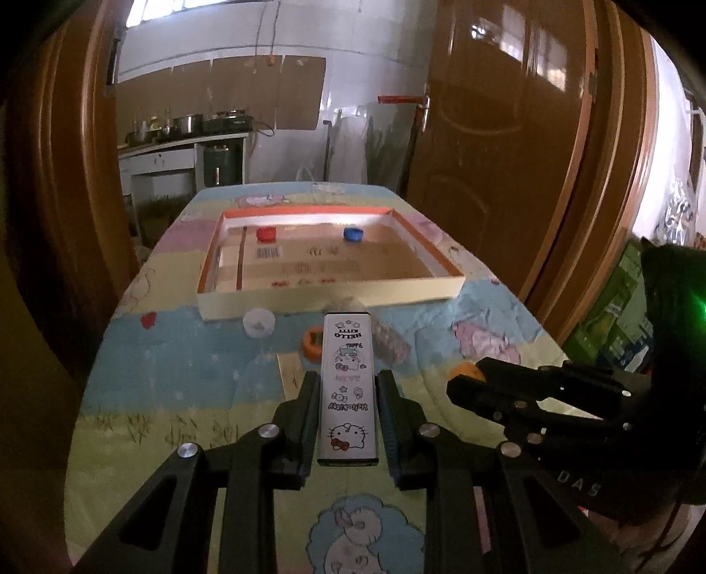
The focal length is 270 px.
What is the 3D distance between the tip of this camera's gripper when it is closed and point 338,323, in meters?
0.028

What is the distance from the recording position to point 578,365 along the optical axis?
0.443 feet

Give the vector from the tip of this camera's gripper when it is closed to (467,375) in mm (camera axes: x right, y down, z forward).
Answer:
(68, 4, 11)

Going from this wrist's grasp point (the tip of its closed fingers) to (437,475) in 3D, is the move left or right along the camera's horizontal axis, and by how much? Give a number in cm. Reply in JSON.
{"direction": "right", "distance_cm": 2.4}

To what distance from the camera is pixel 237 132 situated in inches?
50.63

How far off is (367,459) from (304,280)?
0.240 m

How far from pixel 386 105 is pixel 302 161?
2.636 ft

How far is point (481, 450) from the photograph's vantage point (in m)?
0.071

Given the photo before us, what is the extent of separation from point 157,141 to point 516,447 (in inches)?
78.18

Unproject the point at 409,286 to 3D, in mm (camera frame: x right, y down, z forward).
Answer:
(64, -24, 287)

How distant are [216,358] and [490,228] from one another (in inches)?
30.53

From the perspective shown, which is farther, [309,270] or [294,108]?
[294,108]

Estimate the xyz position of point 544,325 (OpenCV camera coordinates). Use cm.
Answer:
(50.7, 4.4, 57.2)

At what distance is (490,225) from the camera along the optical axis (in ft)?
2.294

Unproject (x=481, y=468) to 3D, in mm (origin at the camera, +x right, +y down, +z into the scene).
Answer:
(39, 48, 63)

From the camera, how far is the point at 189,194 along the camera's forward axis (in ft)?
5.259

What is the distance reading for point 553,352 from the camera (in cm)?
26.9

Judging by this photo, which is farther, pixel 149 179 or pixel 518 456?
pixel 149 179

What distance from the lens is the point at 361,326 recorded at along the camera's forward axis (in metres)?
0.137

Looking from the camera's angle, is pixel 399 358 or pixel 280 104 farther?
pixel 280 104

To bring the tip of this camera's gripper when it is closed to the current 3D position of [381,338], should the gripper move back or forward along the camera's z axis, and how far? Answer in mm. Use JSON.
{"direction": "forward", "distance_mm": 101}

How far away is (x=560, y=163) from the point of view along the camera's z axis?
412 millimetres

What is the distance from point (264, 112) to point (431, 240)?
6.447 ft

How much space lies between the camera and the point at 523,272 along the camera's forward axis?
1.949ft

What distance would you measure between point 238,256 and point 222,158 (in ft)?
5.198

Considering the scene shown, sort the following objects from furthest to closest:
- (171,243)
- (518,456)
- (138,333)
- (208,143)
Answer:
(208,143) → (171,243) → (138,333) → (518,456)

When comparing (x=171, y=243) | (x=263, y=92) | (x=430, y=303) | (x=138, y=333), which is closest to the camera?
(x=138, y=333)
